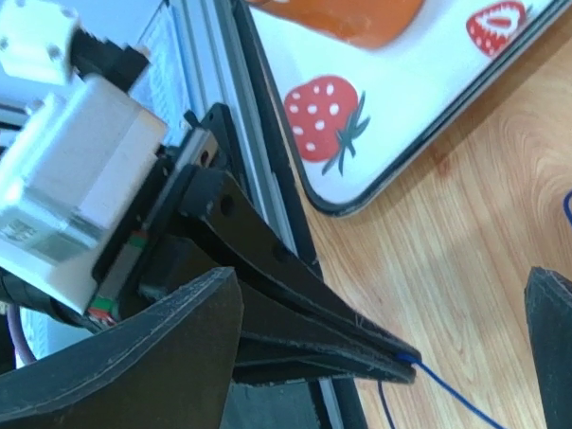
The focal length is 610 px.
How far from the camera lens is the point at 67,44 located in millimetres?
169

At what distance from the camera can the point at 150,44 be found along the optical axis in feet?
2.287

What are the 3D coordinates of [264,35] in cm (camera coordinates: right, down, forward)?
(-1.5, -14.0, 48.5)

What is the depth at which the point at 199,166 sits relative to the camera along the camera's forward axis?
0.732 feet

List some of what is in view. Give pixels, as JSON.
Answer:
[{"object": "blue cable", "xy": [476, 410]}]

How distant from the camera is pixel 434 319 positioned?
12.47 inches

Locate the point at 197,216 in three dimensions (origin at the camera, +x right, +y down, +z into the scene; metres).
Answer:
(-0.029, 0.001, 0.212)

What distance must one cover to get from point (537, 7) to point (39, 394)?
0.286 metres

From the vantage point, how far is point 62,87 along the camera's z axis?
17.5cm

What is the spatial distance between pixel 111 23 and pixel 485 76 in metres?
0.538

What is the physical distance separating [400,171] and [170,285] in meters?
0.173

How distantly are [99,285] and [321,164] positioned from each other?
221mm

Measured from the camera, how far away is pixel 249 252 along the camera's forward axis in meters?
0.228

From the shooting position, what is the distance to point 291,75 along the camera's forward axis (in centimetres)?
45.4

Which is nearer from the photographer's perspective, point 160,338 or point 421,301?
point 160,338

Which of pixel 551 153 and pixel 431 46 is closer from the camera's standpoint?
pixel 551 153

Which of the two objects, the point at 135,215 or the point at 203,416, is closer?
the point at 203,416

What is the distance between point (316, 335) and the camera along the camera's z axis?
0.781ft
